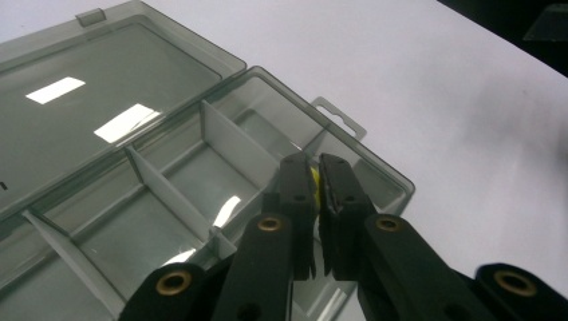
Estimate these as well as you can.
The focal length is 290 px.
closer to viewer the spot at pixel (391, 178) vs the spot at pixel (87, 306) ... The spot at pixel (87, 306).
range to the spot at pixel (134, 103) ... 20.8 cm.
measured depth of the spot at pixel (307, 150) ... 17.9 cm.
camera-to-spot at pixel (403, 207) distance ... 16.7 cm.
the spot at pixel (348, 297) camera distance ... 17.1 cm.
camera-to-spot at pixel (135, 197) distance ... 17.4 cm.
